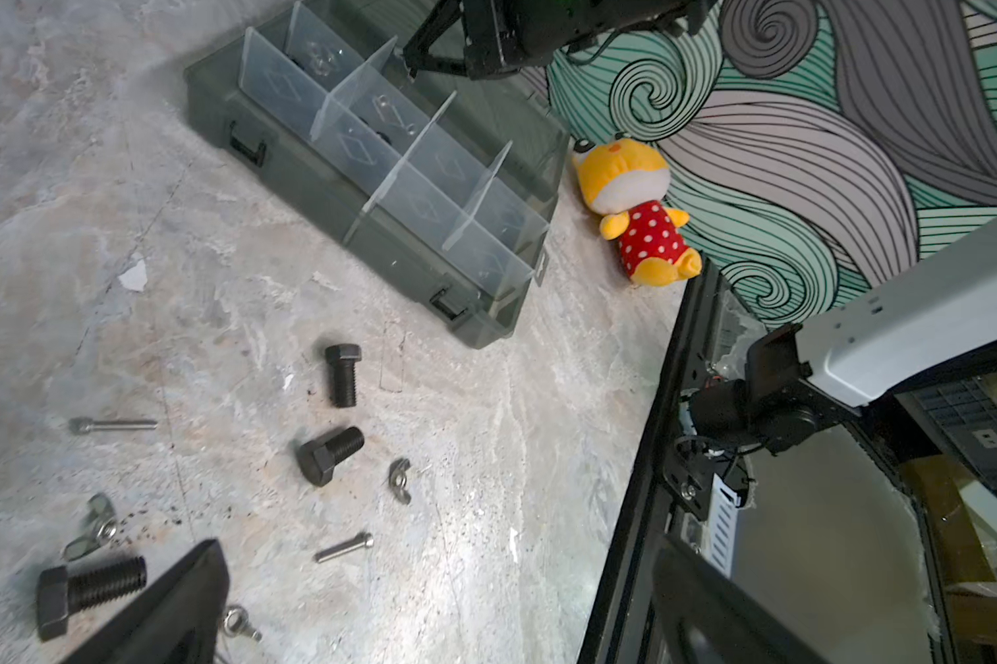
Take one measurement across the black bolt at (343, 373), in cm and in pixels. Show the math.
Actual size ≈ 4.1 cm
Edge pixels: (343, 344), (343, 407)
Apparent size = 407 − 344 = 63 px
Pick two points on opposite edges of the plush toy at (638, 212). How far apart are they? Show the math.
Actual size ≈ 17.4 cm
Edge pixels: (609, 143), (669, 283)
Apparent size = √((669 − 609)² + (283 − 143)²) = 152 px
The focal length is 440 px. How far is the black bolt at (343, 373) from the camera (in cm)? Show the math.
Depth = focal length × actual size ÷ apparent size = 440 × 4.1 ÷ 63 = 28.6 cm
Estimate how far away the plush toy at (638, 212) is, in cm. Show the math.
Depth = focal length × actual size ÷ apparent size = 440 × 17.4 ÷ 152 = 50.4 cm
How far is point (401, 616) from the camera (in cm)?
27.9
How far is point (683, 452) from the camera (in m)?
0.462
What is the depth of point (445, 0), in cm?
31.3
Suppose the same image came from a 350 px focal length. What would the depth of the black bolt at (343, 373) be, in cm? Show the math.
Depth = focal length × actual size ÷ apparent size = 350 × 4.1 ÷ 63 = 22.8 cm
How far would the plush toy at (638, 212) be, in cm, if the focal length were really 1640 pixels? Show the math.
Depth = focal length × actual size ÷ apparent size = 1640 × 17.4 ÷ 152 = 187.7 cm
